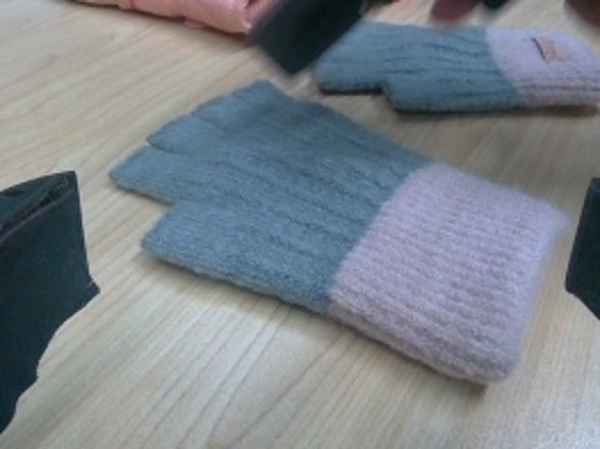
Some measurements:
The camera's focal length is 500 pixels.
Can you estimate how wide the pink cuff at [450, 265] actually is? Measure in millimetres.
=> 50
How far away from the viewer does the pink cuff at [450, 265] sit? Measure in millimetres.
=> 147
